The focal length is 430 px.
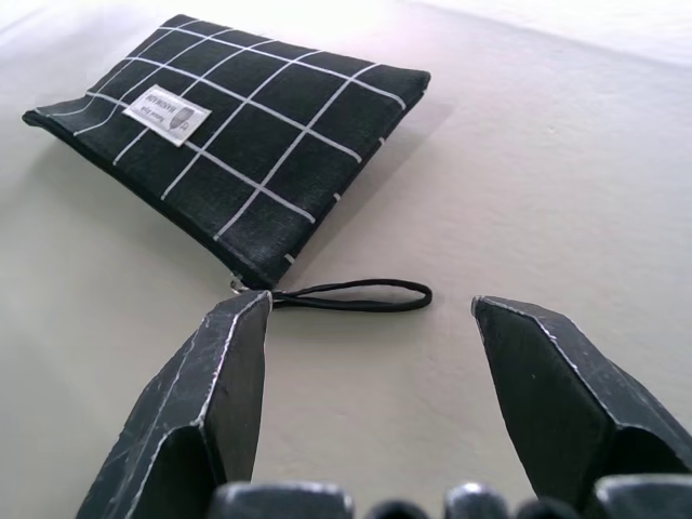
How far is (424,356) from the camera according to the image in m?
0.15

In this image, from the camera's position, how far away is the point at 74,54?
35.5 cm

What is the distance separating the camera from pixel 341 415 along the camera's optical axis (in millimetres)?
149

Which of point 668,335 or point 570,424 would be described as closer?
point 570,424

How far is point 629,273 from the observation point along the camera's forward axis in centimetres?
15.5

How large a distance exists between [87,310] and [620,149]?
257 millimetres

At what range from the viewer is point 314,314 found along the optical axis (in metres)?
0.17

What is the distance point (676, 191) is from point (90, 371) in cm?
25.8

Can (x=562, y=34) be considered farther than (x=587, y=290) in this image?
Yes

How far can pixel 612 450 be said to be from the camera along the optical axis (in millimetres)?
58

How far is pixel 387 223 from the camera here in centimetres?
19.0

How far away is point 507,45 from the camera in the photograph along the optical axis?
233 mm

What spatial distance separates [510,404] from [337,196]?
0.403ft

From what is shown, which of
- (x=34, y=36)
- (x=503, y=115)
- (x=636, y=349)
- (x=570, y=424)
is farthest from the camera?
(x=34, y=36)

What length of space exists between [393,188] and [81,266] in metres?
0.17

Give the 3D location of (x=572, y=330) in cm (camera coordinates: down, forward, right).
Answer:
(1.2, 7.3, 4.0)

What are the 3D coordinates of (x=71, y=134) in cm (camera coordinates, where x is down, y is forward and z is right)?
(-7.3, 24.9, -15.9)

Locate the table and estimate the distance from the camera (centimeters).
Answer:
[353,294], 17.6 centimeters
